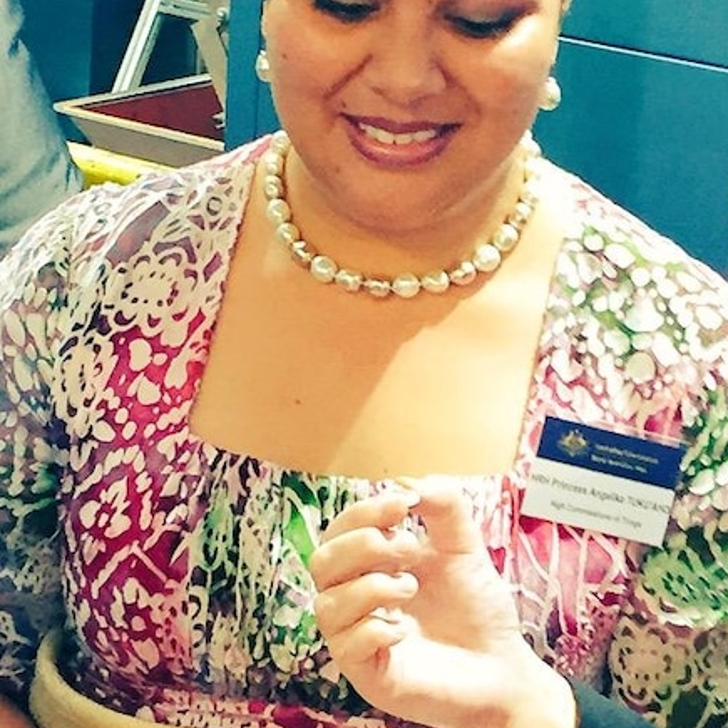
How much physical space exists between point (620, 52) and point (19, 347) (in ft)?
2.96

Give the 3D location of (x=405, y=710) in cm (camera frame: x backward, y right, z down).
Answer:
(-132, 3, 23)

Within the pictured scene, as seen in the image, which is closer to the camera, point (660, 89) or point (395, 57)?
point (395, 57)

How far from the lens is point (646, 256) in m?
1.53

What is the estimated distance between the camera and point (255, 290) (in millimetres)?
1527

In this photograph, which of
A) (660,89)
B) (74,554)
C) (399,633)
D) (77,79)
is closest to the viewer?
(399,633)

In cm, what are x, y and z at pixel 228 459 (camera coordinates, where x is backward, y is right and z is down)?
(-147, -10, 7)

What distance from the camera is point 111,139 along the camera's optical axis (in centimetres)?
299

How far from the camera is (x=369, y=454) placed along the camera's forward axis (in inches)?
58.1

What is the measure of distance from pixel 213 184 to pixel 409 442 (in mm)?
278

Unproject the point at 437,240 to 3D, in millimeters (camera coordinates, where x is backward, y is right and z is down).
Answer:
(-1518, 57, -96)

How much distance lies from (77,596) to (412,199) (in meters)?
0.39

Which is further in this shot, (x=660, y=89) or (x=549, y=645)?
(x=660, y=89)

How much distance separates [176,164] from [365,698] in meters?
1.65

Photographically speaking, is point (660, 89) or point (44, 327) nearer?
point (44, 327)

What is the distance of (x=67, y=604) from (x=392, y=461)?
0.28 metres

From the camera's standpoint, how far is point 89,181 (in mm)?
2928

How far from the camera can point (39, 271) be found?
1.55 metres

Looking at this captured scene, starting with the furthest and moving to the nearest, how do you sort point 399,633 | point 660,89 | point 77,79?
point 77,79 > point 660,89 > point 399,633

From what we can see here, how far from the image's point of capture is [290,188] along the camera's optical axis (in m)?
1.56

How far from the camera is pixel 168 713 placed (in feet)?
4.88

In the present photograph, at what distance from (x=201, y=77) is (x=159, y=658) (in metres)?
2.01

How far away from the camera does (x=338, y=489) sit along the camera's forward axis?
1465 millimetres
